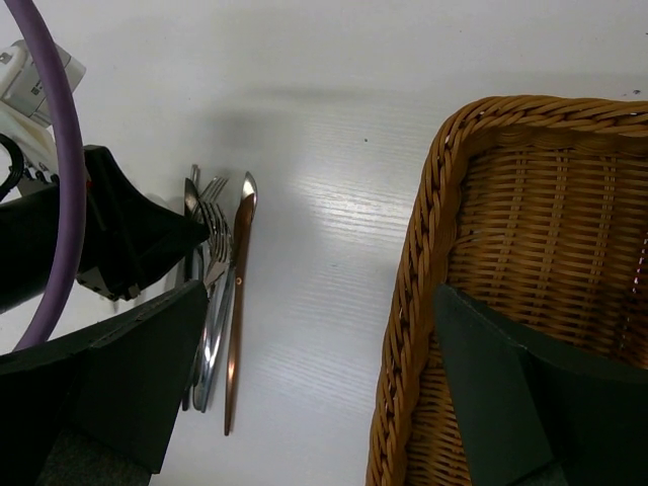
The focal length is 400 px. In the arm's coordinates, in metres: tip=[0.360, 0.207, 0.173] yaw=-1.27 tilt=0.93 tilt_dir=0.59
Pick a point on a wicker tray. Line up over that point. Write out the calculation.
Wicker tray: at (530, 217)
Where the gripper would land: (402, 267)
Gap right in the image ≈ 0.085 m
Gap up in the image ≈ 0.034 m
Image right, in the arm's axes = (cos(yaw), sin(yaw)) = (cos(-1.27), sin(-1.27)) = (0.296, -0.955)
Image up, in the arm's axes = (-sin(yaw), cos(yaw)) = (0.955, 0.296)
Move = gap right * image right + gap up * image up = 0.085 * (0.296, -0.955) + 0.034 * (0.955, 0.296) = (0.058, -0.071) m
Target = tip + move = (0.360, 0.207) + (0.058, -0.071) = (0.418, 0.136) m
Length of the move = sqrt(0.058^2 + (-0.071)^2) = 0.092 m
Lined up already (within 0.02 m)? 0.092 >= 0.02, so no
